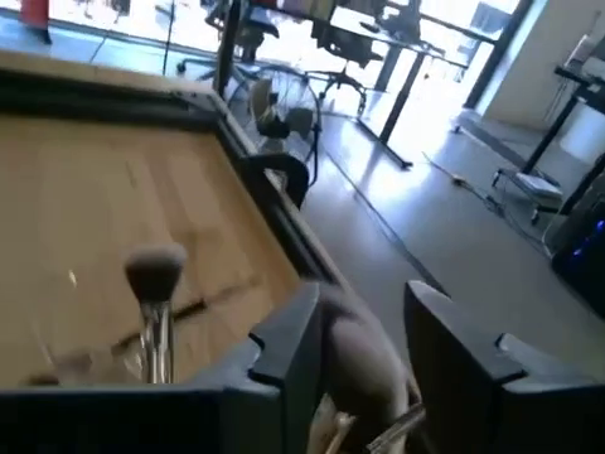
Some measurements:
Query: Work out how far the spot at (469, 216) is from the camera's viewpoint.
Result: Approximately 2.60 meters.
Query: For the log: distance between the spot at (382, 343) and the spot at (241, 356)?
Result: Approximately 0.10 meters.
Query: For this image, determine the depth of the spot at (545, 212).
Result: Approximately 2.88 meters.
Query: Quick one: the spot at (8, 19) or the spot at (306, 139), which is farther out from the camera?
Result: The spot at (8, 19).
